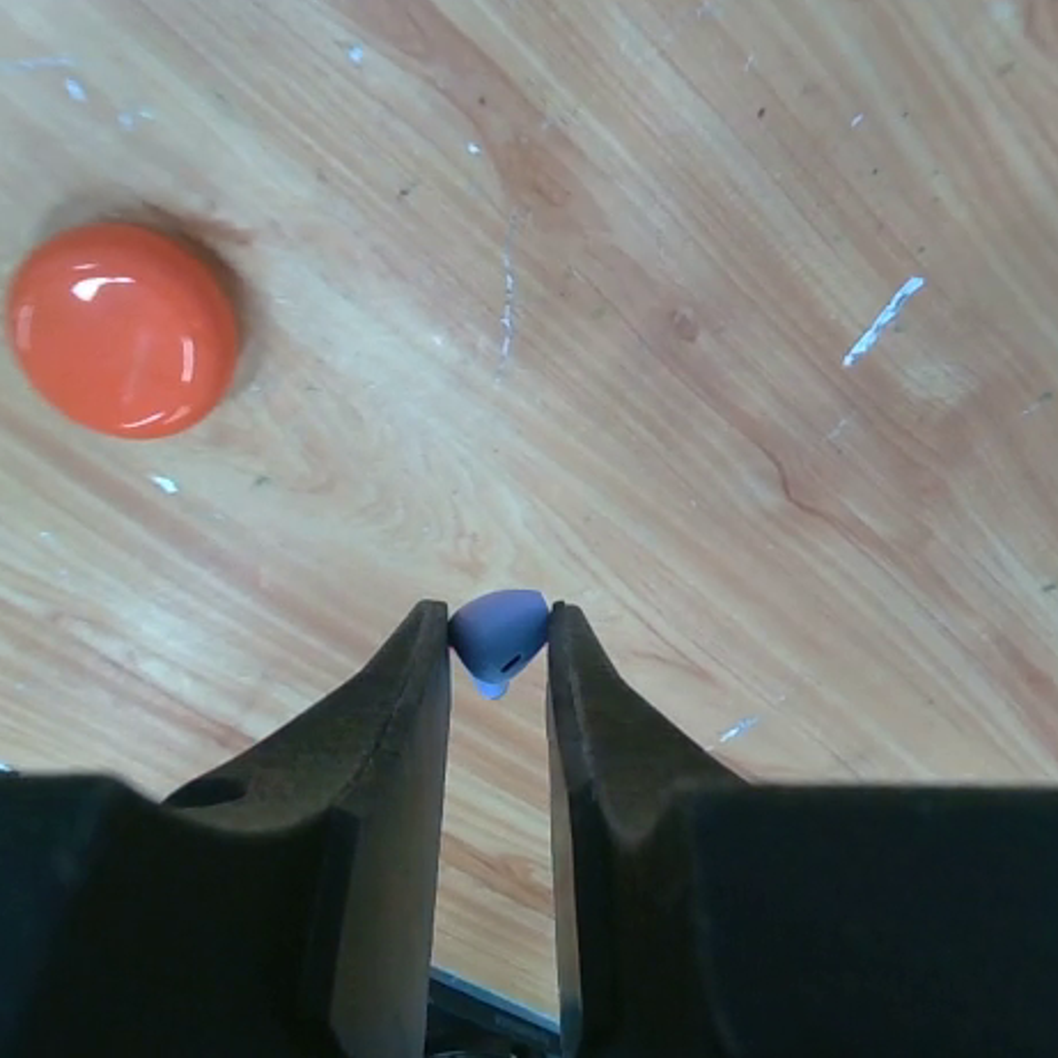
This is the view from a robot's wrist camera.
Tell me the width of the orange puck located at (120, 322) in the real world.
4.7 cm
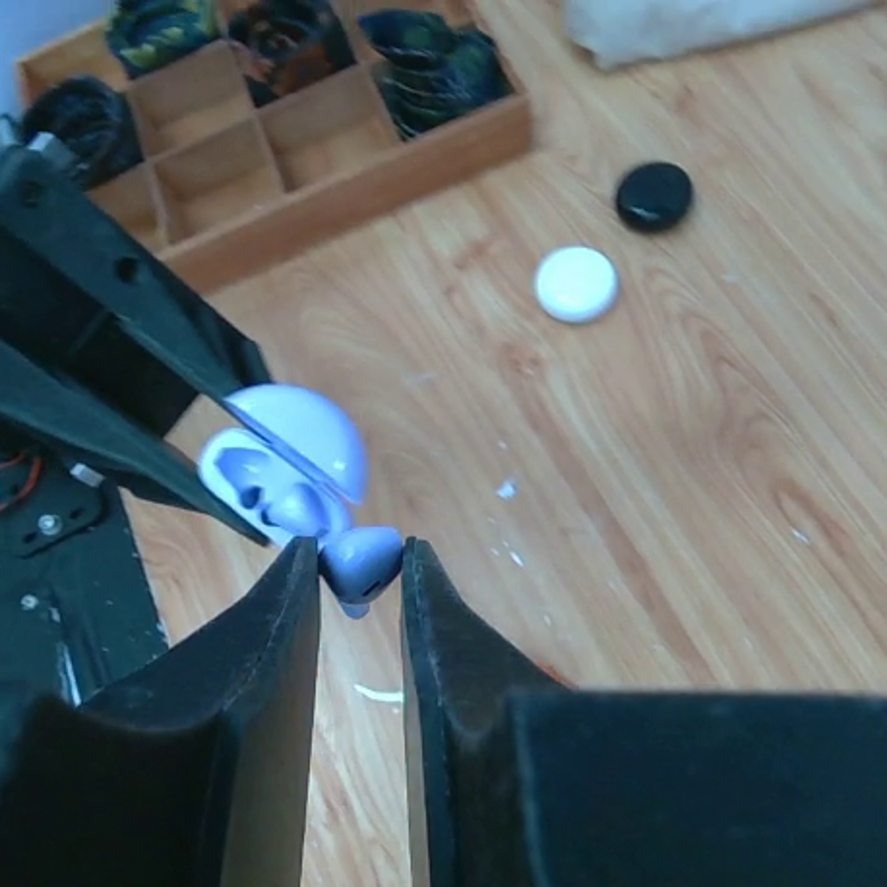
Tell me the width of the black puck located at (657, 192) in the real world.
4.6 cm
